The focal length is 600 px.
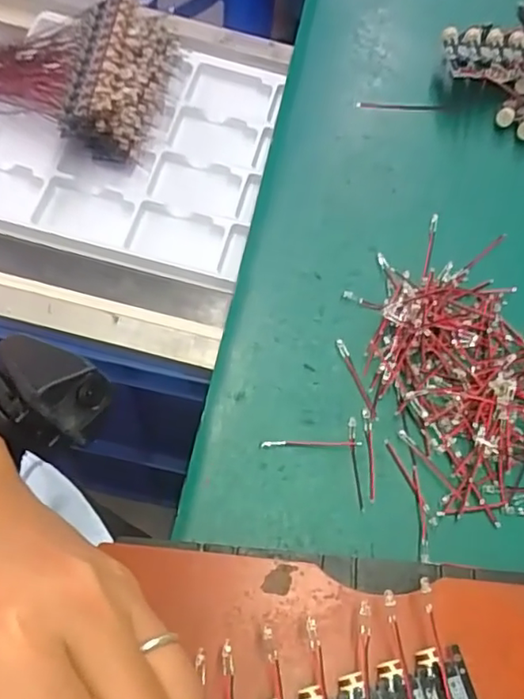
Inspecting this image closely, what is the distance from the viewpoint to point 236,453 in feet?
0.958

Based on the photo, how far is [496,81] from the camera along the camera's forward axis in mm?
398

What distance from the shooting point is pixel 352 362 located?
1.047 feet

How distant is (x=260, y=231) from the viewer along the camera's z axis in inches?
14.51

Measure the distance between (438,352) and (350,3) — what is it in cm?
27.7

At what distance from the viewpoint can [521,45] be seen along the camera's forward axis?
1.365ft

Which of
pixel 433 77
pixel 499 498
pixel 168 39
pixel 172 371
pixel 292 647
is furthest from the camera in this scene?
pixel 168 39

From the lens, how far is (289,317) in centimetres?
33.3

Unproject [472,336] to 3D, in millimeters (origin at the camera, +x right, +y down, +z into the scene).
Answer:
(112, -5, 318)

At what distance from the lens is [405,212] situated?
36.8cm

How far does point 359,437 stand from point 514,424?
7.9 centimetres

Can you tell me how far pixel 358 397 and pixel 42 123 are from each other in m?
0.479

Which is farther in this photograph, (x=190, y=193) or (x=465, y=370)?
(x=190, y=193)

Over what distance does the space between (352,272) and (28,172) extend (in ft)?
1.304

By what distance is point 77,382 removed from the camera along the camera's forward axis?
22.8cm

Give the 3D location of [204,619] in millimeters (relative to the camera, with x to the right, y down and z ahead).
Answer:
(-22, 105, 218)

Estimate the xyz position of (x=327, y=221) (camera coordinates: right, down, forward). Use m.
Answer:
(0.039, -0.073, 0.366)

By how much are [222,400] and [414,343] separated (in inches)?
4.13

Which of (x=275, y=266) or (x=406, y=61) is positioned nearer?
(x=275, y=266)

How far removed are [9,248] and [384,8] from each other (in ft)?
1.240

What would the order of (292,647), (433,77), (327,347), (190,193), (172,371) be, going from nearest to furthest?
1. (292,647)
2. (327,347)
3. (433,77)
4. (172,371)
5. (190,193)

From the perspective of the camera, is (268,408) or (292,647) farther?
(268,408)

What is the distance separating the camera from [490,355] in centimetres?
31.5
